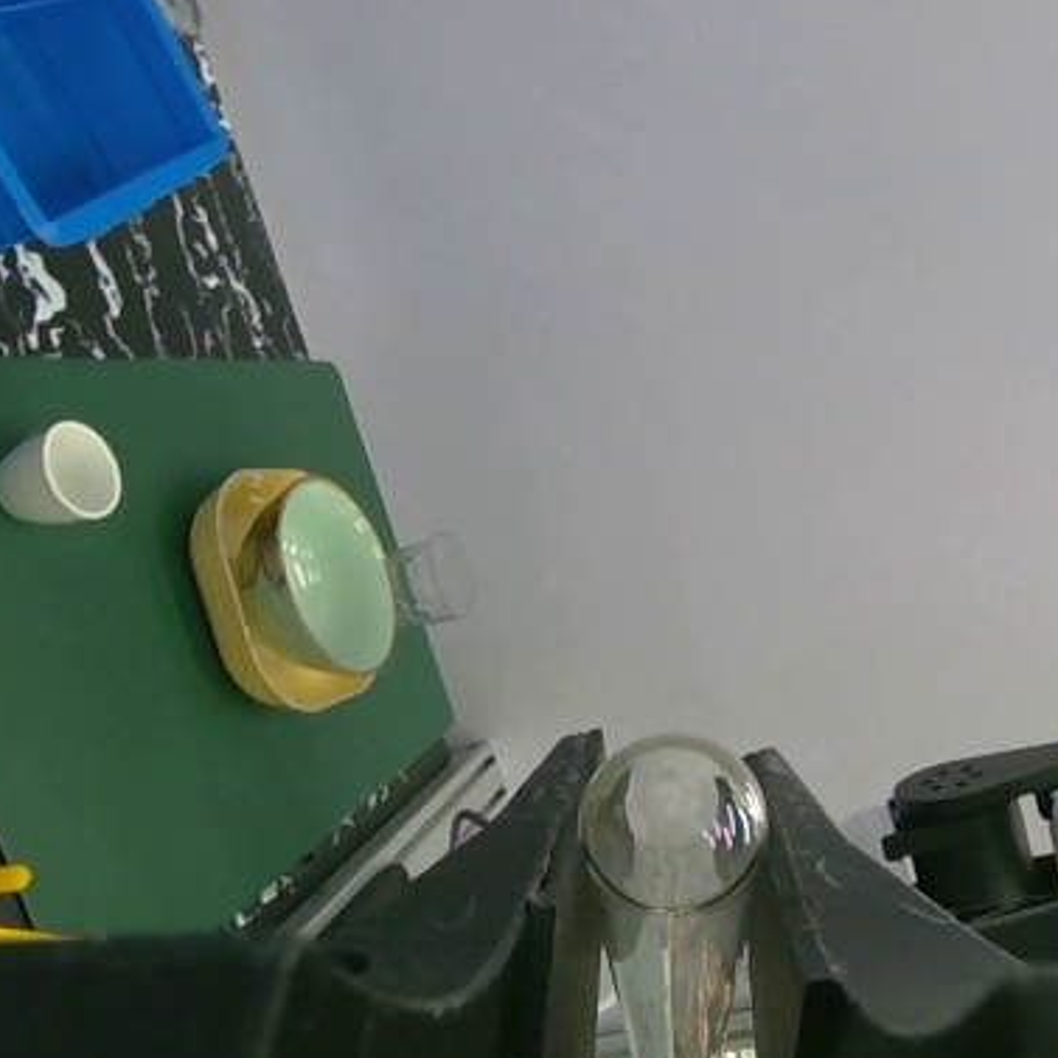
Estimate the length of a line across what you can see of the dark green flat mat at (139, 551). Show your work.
Actual size ≈ 30.1 cm
Edge pixels: (66, 360), (270, 892)
Size in pixels = √((270 − 66)² + (892 − 360)²) = 570 px
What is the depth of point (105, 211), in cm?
48.6
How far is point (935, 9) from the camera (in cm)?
75.6
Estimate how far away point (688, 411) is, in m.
0.847
